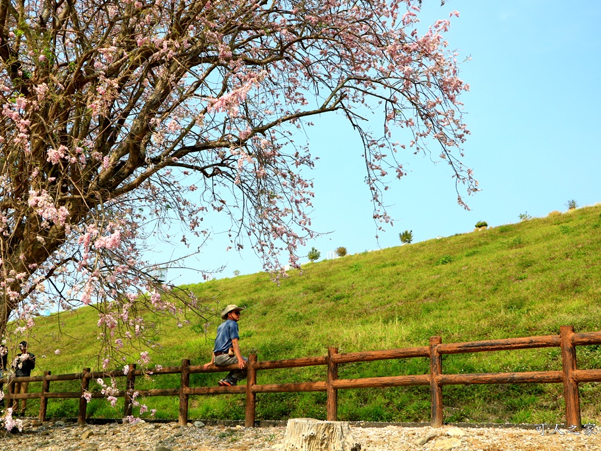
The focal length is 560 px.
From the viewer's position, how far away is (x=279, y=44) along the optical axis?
13.1 m

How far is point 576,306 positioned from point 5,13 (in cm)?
1566

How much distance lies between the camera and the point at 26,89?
12.9 meters

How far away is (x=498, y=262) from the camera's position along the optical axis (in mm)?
21814

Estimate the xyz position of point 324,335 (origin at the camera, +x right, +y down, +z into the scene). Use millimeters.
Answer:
(736, 3408, 17601)

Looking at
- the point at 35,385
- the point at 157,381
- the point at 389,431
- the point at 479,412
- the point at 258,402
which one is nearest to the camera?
the point at 389,431

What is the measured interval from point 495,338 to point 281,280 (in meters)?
14.5

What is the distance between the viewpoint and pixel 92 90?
10836 millimetres

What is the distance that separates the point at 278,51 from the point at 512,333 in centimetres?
917

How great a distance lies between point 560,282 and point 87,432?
1415 cm

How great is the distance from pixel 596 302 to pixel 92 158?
13.3m

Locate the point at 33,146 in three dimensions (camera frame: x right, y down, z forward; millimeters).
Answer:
(-5089, -1495, 10638)

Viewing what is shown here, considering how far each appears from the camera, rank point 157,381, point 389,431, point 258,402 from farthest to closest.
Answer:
point 157,381, point 258,402, point 389,431

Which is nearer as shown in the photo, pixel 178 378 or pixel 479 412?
pixel 479 412

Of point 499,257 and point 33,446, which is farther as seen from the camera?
point 499,257

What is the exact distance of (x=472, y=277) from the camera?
20845 mm

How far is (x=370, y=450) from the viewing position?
8.05 m

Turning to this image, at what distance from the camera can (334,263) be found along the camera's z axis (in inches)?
1180

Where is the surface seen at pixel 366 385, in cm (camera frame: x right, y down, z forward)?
(115, 280, 989)

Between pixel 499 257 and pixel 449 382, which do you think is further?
pixel 499 257

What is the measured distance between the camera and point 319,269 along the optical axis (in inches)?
1147

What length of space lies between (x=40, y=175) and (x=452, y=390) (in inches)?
389

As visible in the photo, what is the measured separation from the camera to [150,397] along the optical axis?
1634 cm
